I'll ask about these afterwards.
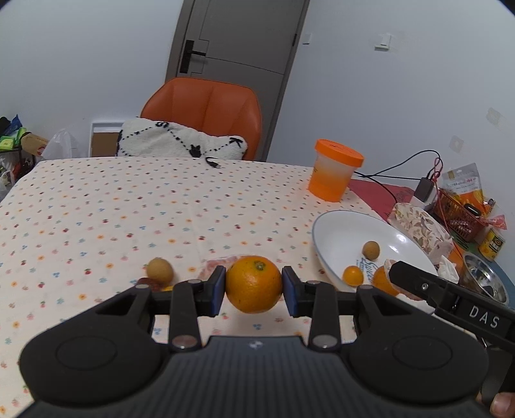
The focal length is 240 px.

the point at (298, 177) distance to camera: 52cm
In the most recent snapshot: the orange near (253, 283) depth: 13cm
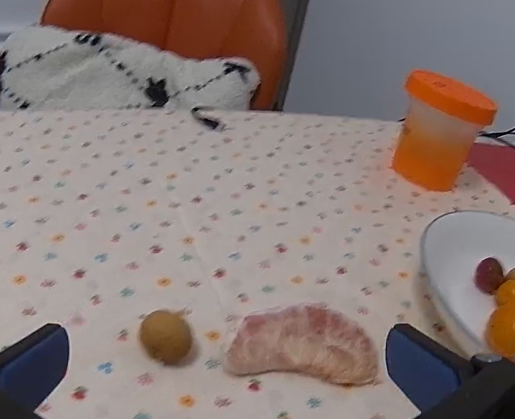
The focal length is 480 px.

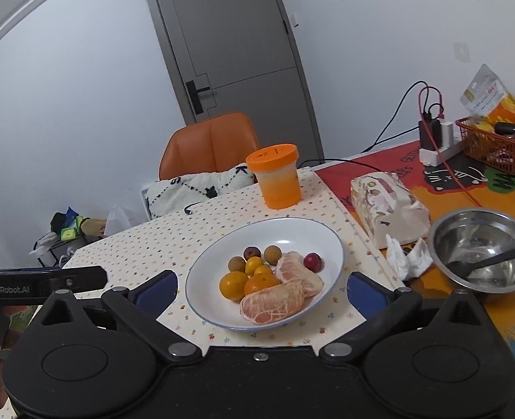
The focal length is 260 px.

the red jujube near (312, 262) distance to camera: 32cm
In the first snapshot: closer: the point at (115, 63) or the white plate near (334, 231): The white plate near (334, 231)
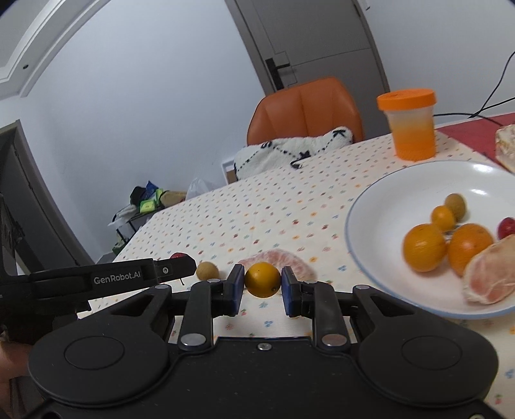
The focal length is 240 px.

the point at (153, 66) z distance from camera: 140cm
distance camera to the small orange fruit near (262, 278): 12cm
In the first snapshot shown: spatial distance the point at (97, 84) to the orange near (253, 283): 165cm
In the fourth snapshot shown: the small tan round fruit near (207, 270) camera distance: 25cm
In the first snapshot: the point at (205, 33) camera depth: 119cm
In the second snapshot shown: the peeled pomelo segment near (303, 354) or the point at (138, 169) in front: The peeled pomelo segment near (303, 354)
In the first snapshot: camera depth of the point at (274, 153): 179cm
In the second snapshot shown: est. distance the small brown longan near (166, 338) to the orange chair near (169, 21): 80cm
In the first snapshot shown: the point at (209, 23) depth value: 115cm
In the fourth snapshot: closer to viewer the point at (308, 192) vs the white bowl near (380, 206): The white bowl near (380, 206)
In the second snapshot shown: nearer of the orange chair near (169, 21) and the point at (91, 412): The point at (91, 412)
